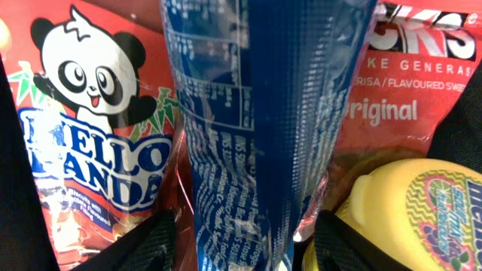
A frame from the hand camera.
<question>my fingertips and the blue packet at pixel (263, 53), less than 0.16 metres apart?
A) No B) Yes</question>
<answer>B</answer>
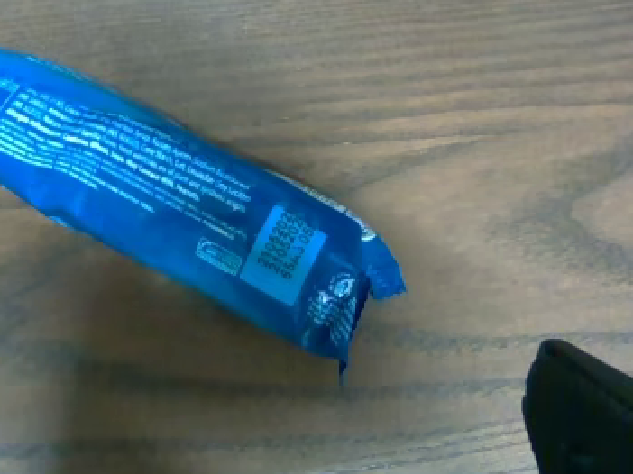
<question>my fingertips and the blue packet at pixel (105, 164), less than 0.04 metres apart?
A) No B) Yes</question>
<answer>A</answer>
